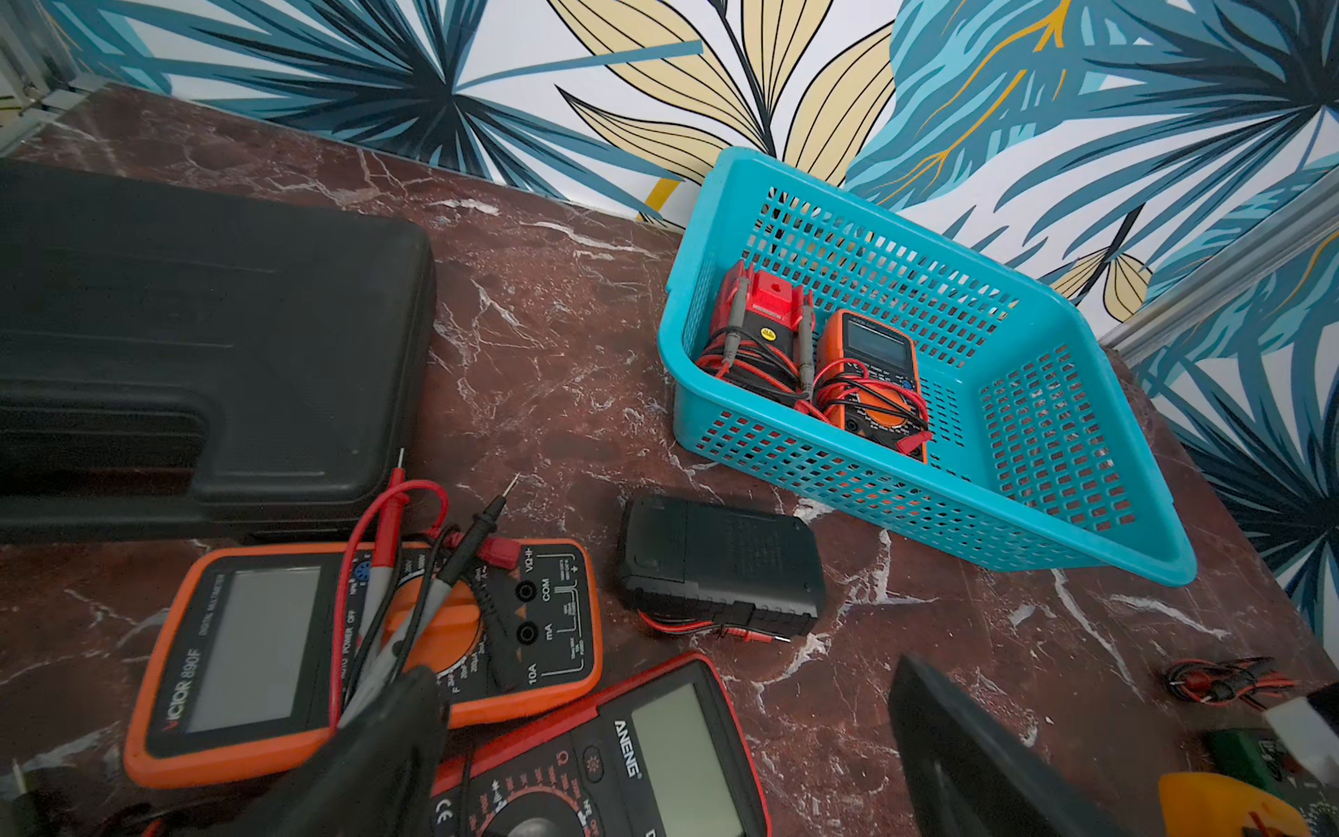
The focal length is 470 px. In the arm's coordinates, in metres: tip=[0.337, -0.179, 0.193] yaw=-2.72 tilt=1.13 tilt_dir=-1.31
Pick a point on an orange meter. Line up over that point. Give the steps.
Orange meter: at (254, 653)
Where the gripper would land: (559, 738)
Error right in the picture ≈ -0.124 m
Error up in the picture ≈ 0.024 m
Picture right, in the arm's axes = (cos(yaw), sin(yaw)) = (cos(-2.72), sin(-2.72)) = (-0.912, -0.409)
Picture up, in the arm's axes = (-sin(yaw), cos(yaw)) = (0.409, -0.912)
Move = error right × picture right + error up × picture up = -0.124 × (-0.912, -0.409) + 0.024 × (0.409, -0.912) = (0.123, 0.029) m
Target = tip + move = (0.337, -0.179) + (0.123, 0.029) = (0.460, -0.150) m
Distance to move = √(0.123² + 0.029²) = 0.126 m
Lined up before moving (within 0.02 m)? 0.126 ≥ 0.02, so no
